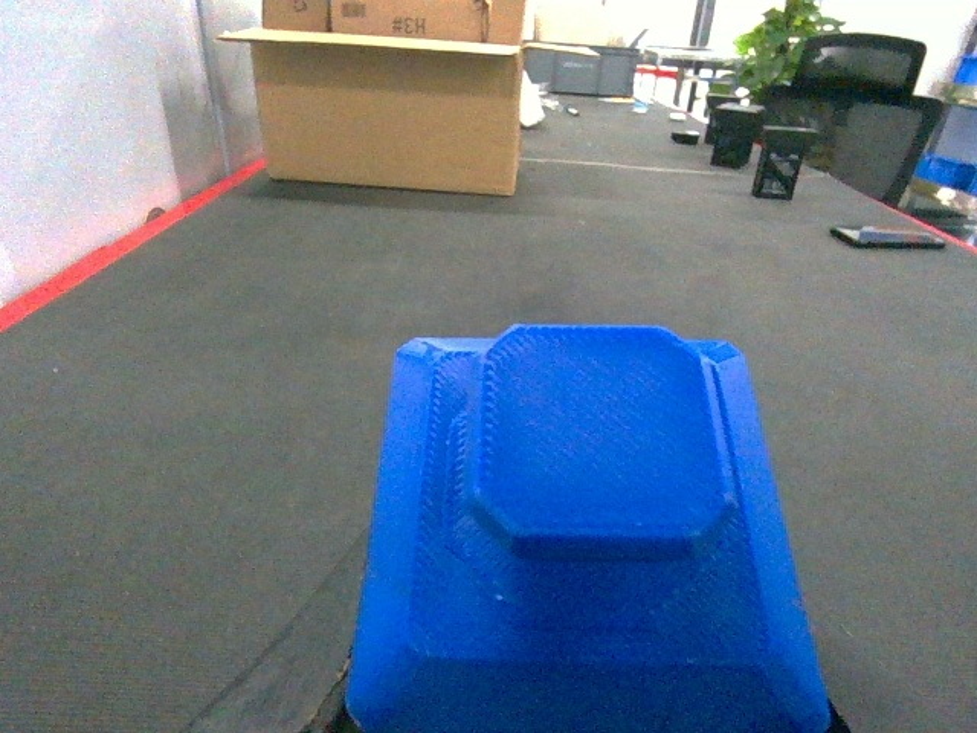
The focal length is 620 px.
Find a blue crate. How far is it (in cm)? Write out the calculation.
Pixel: (626, 626)
Opposite edges: (373, 529), (783, 529)
Size in pixels = 783 − 373 = 410 px
True size ≈ 4.4 cm
Distance = focal length × true size / size in pixels = 620 × 4.4 / 410 = 6.7 cm
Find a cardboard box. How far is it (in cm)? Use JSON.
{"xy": [493, 22], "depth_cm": 102.2}
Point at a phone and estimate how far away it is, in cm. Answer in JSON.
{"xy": [852, 235], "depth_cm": 102.9}
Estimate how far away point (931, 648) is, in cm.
34.5
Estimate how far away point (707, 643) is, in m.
0.06
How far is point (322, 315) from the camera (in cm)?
67.4
